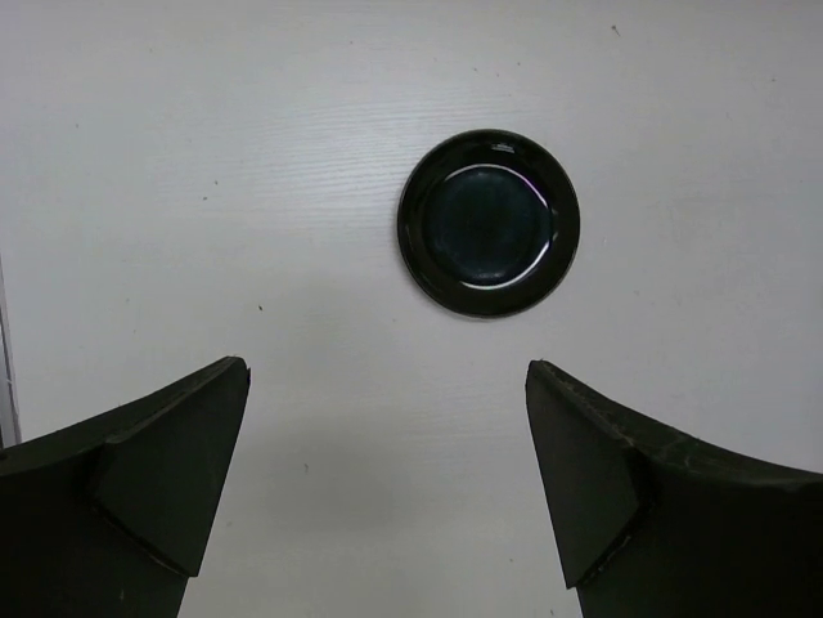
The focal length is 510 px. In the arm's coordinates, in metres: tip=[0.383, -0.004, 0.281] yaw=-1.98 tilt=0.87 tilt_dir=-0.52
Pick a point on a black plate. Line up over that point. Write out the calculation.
Black plate: at (490, 213)
Going straight down, the gripper lands at: (358, 326)
Error right in the picture: about 0.107 m
Error up in the picture: about 0.092 m
Picture right, in the arm's axes = (cos(yaw), sin(yaw)) = (cos(-1.98), sin(-1.98)) = (-0.398, -0.917)
Picture up, in the arm's axes = (-sin(yaw), cos(yaw)) = (0.917, -0.398)
Move = error right * picture right + error up * picture up = 0.107 * (-0.398, -0.917) + 0.092 * (0.917, -0.398) = (0.042, -0.135) m
New position = tip + move = (0.383, -0.004) + (0.042, -0.135) = (0.425, -0.139) m
Length of the move = sqrt(0.042^2 + (-0.135)^2) = 0.141 m
Lined up before the move (within 0.02 m)? 0.141 >= 0.02, so no
